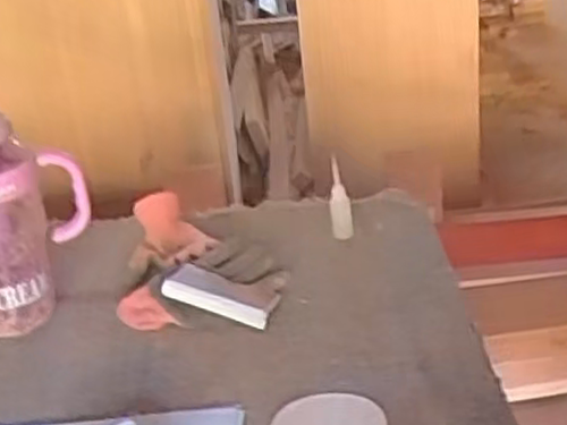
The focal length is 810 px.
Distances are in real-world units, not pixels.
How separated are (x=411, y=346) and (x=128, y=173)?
58.54 inches

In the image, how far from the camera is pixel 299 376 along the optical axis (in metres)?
0.749

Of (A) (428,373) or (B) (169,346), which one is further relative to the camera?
(B) (169,346)

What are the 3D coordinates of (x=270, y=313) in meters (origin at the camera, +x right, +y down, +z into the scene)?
(-0.013, 0.104, 0.847)

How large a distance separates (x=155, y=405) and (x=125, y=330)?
135mm

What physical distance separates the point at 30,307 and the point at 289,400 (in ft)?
1.003

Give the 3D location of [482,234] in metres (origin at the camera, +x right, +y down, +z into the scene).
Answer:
(0.519, 0.057, 2.096)

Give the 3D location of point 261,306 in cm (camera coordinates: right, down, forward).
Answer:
(-2.3, 9.8, 85.2)

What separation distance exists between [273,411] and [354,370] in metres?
0.091

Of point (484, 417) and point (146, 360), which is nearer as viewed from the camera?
point (484, 417)

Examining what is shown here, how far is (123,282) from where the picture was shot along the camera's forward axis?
3.064 ft

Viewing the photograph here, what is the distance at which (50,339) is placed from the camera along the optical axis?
85.9 cm

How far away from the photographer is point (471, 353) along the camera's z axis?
769 mm

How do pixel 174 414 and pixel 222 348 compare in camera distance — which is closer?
pixel 174 414

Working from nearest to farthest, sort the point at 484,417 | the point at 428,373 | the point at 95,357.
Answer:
the point at 484,417
the point at 428,373
the point at 95,357

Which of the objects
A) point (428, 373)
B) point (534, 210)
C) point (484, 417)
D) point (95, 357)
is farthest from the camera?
point (534, 210)

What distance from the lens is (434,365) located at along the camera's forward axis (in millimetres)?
751

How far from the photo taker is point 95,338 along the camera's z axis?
85.1 centimetres

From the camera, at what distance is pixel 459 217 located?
217.9 centimetres

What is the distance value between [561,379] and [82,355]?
143.0 cm

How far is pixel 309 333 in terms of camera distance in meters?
0.816

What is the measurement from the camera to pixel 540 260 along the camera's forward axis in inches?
81.45

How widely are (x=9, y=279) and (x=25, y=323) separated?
54 millimetres
